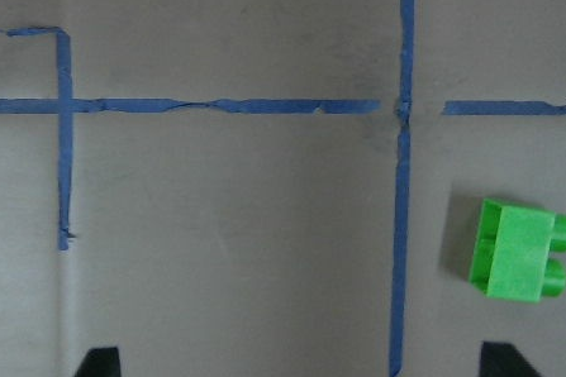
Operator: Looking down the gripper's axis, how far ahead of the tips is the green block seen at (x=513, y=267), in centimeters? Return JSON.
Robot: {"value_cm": 23.0}
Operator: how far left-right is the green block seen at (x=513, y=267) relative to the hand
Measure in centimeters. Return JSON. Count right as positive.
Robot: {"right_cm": 16.1}
